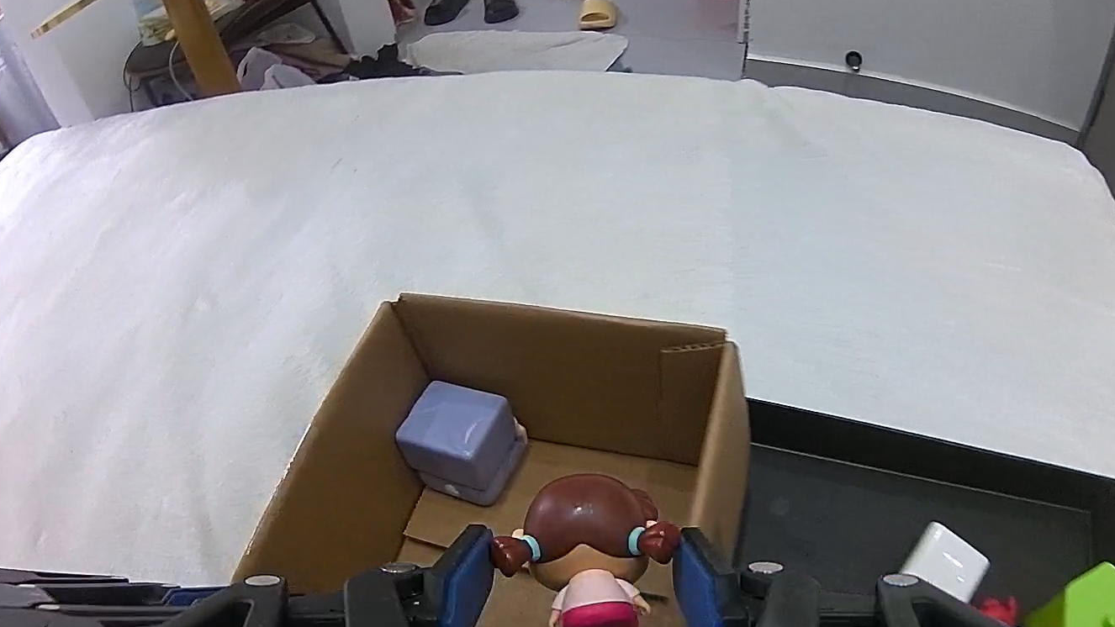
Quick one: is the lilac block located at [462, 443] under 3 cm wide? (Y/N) N
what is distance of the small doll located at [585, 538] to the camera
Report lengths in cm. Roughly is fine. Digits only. 13
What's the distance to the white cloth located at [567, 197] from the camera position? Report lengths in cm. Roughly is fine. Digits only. 45
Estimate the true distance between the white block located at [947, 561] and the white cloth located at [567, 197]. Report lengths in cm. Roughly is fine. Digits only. 35
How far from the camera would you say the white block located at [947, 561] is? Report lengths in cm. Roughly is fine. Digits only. 24
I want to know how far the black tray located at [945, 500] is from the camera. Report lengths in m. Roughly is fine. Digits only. 0.28
